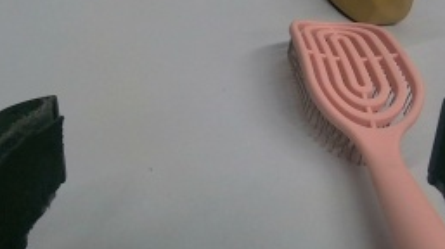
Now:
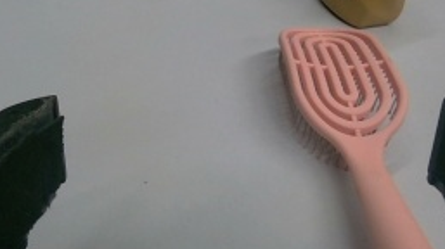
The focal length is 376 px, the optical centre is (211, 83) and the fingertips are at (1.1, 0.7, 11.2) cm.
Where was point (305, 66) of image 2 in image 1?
[318, 57]
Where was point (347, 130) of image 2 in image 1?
[362, 122]
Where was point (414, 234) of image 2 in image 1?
[438, 228]
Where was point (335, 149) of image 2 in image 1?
[349, 141]
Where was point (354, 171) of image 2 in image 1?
[371, 164]
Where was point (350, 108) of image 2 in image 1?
[365, 99]
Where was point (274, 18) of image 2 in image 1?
[280, 13]
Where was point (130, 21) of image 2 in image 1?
[134, 11]
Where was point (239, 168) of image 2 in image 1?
[249, 160]
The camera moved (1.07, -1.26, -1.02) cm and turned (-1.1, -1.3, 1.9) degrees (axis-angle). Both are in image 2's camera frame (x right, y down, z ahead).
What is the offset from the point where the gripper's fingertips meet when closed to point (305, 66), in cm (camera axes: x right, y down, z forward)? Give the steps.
In image 1: (318, 57)
Lens distortion: small
With the camera's turn undone = (318, 57) rotated by (1.1, 1.3, -1.9) degrees = (326, 46)
Disparity in x = 326 - 305 = 21 px
Pixels from centre = 326 - 211 = 115 px
Depth = (focal length · move right - pixels from centre · move ahead) / disparity = (376 · 1.07 - 115 · (-1.02)) / 21 = (402.32 - (-117.3)) / 21 = 519.62 / 21 = 24.7 cm
Right of the camera = (x - centre x) · depth / focal length = (305 - 211) · 24.7 / 376 = 6.2 cm
Down from the camera = (y - centre y) · depth / focal length = (66 - 83) · 24.7 / 376 = -1.1 cm
From the fingertips = (right, down, depth) - fingertips = (6.2, -1.1, 24.7) - (1.1, 0.7, 11.2) = (5.1, -1.8, 13.5) cm
If I closed now, would that point be between the fingertips? no
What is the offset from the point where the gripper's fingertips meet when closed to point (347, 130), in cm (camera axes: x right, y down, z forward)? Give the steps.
In image 1: (362, 122)
Lens distortion: small
With the camera's turn undone = (362, 122) rotated by (1.1, 1.3, -1.9) degrees = (373, 110)
Disparity in x = 373 - 347 = 26 px
Pixels from centre = 373 - 211 = 162 px
Depth = (focal length · move right - pixels from centre · move ahead) / disparity = (376 · 1.07 - 162 · (-1.02)) / 26 = (402.32 - (-165.24)) / 26 = 567.56 / 26 = 21.8 cm
Right of the camera = (x - centre x) · depth / focal length = (347 - 211) · 21.8 / 376 = 7.9 cm
Down from the camera = (y - centre y) · depth / focal length = (130 - 83) · 21.8 / 376 = 2.7 cm
From the fingertips = (right, down, depth) - fingertips = (7.9, 2.7, 21.8) - (1.1, 0.7, 11.2) = (6.8, 2.0, 10.6) cm
If I closed now, would that point be between the fingertips? no
